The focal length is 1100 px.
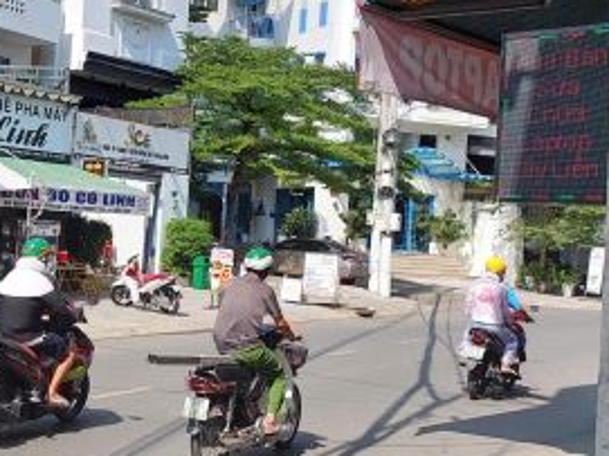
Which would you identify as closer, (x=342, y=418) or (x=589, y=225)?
(x=342, y=418)

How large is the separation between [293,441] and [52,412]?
1.99 metres

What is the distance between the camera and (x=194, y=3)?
161 ft

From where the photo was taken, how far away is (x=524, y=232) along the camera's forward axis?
129ft

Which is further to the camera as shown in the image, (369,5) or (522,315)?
(522,315)

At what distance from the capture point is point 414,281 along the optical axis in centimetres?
3777

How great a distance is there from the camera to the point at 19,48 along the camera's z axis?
2926cm

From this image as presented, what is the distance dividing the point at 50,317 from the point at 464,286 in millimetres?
30773

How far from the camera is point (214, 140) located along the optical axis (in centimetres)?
2924

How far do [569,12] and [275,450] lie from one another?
13.1 feet

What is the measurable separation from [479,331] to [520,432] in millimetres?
1876

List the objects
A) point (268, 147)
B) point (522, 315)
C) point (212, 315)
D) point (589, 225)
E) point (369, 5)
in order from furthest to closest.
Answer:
point (589, 225), point (268, 147), point (212, 315), point (522, 315), point (369, 5)

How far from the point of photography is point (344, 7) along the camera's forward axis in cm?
4662

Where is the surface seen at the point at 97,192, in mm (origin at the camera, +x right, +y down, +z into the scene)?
(-3891, -674, 20391)

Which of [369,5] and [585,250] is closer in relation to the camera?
[369,5]

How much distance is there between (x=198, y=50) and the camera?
30.6 metres

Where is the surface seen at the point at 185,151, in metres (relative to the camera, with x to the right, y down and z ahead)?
(-3.02, -1.94, 27.71)

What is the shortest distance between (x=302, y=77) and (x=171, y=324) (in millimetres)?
11975

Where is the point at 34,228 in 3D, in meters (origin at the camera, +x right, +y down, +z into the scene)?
(-5.19, 0.01, 20.71)

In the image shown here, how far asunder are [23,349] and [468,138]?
138 ft

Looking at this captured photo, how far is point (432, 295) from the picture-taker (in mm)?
32496

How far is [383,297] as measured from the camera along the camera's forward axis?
29463 millimetres

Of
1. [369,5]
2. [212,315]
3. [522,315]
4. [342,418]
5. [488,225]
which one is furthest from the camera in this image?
[488,225]
